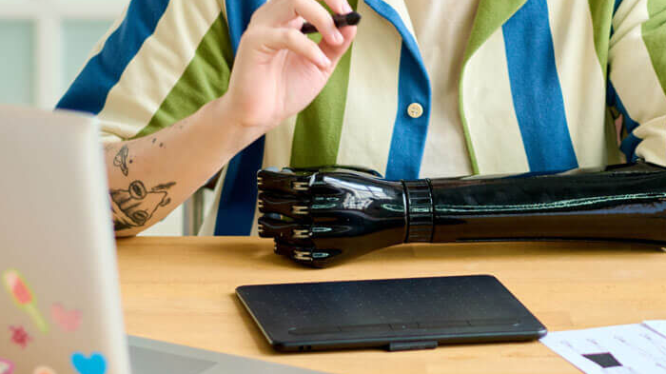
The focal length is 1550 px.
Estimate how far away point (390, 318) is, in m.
1.207
